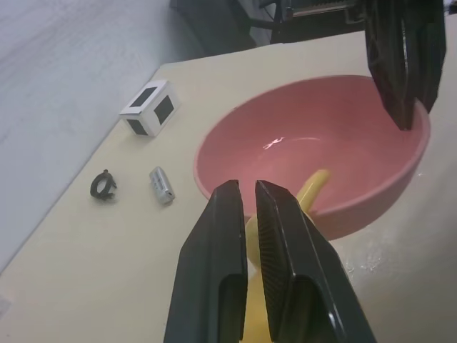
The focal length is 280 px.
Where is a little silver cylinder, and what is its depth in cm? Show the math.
Location: (162, 184)
Opposite edges: (152, 190), (169, 183)
Size in pixels = √((169 − 152)² + (190 − 183)²) = 18 px
Physical size ≈ 3.0 cm
Distance from the camera = focal length × physical size ÷ size in pixels = 280 × 3.0 ÷ 18 = 46.7 cm
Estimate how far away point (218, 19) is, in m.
0.959
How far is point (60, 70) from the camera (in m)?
0.593
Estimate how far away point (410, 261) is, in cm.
25.3
